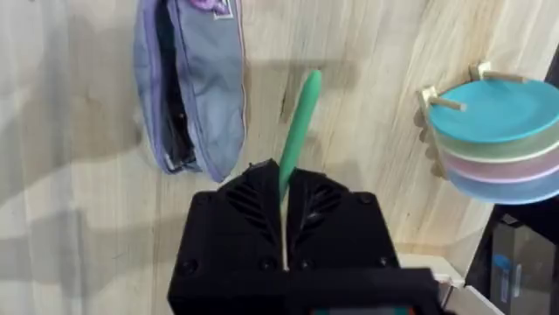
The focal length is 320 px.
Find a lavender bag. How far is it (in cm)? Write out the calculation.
Position in the image: (188, 83)
Edges: (138, 93), (243, 88)
Apparent span = √((243 − 138)² + (93 − 88)²) = 105 px
Physical span ≈ 9.5 cm
Depth = focal length × physical span / apparent span = 320 × 9.5 / 105 = 29.0 cm
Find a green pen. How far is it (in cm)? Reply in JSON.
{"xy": [297, 131], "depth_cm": 19.2}
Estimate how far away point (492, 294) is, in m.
1.66
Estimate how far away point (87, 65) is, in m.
0.33
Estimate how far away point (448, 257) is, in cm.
46.4
